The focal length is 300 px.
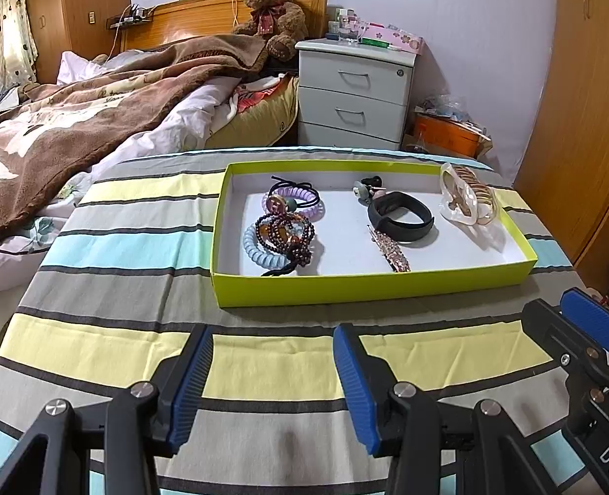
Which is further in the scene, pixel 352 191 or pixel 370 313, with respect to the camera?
pixel 352 191

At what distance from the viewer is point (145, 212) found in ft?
0.91

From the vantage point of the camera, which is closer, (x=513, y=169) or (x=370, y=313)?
(x=370, y=313)

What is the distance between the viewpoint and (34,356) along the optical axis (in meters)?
0.15

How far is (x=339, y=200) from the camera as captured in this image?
11.91 inches

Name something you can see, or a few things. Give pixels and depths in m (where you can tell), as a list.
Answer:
- purple coil hair tie [303, 202]
- beaded bracelet [283, 231]
- striped table [276, 367]: 0.176 m
- sparkly hair clip [389, 250]: 0.248 m
- black wristband [400, 218]
- clear bag [469, 199]

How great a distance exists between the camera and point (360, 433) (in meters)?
0.07

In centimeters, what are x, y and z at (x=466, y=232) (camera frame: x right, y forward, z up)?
(16.8, 28.4, 1.5)

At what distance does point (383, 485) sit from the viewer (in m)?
0.12

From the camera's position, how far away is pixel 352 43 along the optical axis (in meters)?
0.95

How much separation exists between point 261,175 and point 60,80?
6.499 feet

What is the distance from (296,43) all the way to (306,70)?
121 millimetres

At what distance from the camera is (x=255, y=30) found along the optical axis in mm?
1006

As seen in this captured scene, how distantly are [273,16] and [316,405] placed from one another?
127.3 centimetres

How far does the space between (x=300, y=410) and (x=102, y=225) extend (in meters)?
0.26

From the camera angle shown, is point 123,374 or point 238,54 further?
point 238,54

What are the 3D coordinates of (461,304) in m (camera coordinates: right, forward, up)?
(0.127, 0.220, -0.045)

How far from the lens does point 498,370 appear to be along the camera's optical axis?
0.18m
